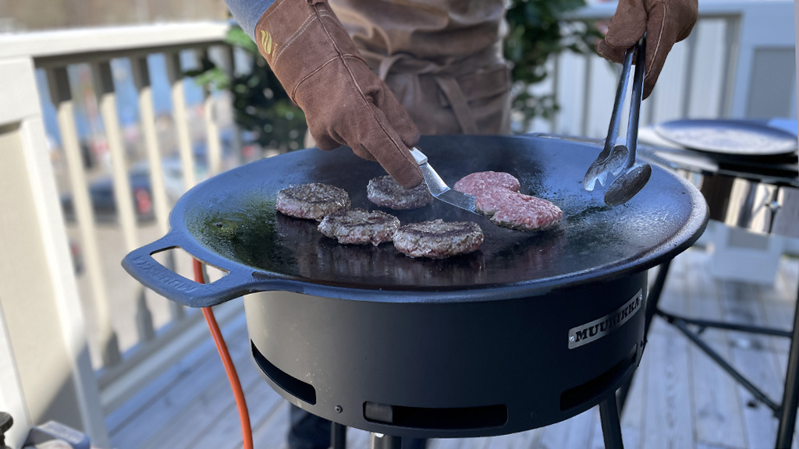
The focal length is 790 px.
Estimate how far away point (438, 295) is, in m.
0.72
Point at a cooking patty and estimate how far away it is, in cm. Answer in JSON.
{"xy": [438, 238], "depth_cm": 81.8}
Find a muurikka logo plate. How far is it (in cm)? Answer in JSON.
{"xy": [605, 323], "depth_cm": 83.5}
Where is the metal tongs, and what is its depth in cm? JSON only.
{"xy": [621, 152], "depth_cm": 95.0}
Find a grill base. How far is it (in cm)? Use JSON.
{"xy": [449, 358], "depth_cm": 79.6}
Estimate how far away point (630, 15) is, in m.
1.01
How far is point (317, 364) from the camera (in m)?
0.84
